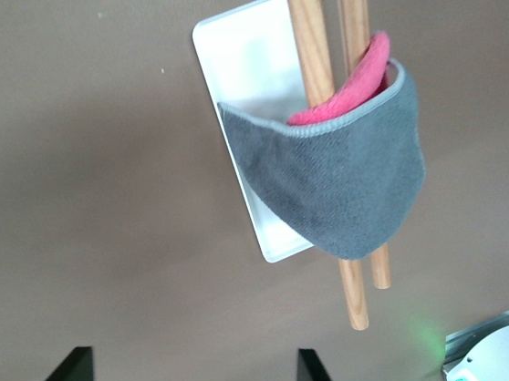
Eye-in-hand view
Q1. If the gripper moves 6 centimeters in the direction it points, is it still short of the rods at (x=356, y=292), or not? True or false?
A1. True

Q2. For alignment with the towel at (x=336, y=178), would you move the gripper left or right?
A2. right

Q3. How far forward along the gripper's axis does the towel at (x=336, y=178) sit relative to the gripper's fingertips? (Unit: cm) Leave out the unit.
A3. 3.8

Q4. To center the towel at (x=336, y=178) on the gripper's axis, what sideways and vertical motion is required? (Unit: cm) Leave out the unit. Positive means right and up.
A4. [+7.4, +8.4]

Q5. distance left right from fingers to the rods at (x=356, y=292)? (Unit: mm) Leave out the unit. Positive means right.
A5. +109

